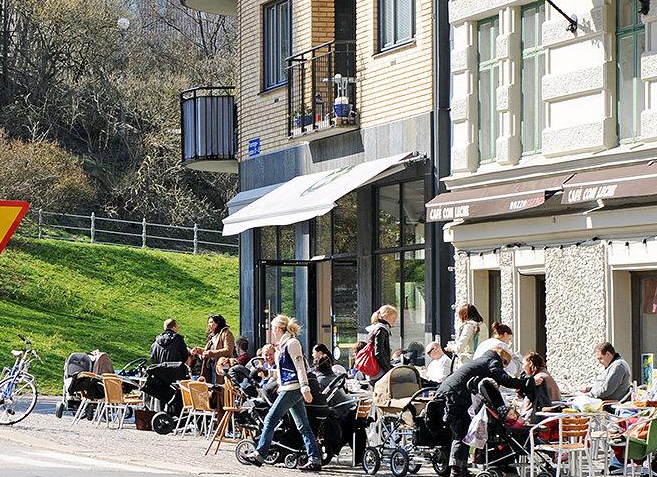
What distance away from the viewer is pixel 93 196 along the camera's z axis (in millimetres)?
62599

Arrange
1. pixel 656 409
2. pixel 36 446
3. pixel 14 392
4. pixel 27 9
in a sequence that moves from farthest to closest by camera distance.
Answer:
1. pixel 27 9
2. pixel 14 392
3. pixel 36 446
4. pixel 656 409

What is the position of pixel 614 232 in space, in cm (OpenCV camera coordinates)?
(327, -7, 2129)

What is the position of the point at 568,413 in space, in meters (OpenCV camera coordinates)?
(2.23, 1.63, 17.32)

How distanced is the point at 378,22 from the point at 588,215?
24.5ft

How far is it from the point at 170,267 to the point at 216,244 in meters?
4.68

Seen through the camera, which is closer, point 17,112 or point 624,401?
point 624,401

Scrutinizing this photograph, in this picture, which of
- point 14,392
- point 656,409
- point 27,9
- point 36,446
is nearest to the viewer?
point 656,409

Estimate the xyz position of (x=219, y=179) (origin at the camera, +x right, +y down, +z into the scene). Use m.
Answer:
(-3.82, -2.07, 65.41)

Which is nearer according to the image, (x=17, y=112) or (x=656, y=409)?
(x=656, y=409)

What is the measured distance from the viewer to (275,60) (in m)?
32.6

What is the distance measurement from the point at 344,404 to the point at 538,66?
5671mm

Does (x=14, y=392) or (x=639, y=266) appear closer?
(x=639, y=266)

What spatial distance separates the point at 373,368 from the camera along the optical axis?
23.4 meters

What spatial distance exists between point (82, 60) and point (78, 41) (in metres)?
0.80

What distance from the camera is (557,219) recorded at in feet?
73.6

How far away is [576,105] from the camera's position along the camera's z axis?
21997 mm

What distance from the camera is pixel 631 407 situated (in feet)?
61.4

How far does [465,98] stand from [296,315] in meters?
8.61

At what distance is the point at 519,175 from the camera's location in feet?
75.9

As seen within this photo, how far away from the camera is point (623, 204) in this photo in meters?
21.0

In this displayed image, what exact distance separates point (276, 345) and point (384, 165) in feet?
20.3

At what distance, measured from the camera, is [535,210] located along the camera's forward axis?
899 inches
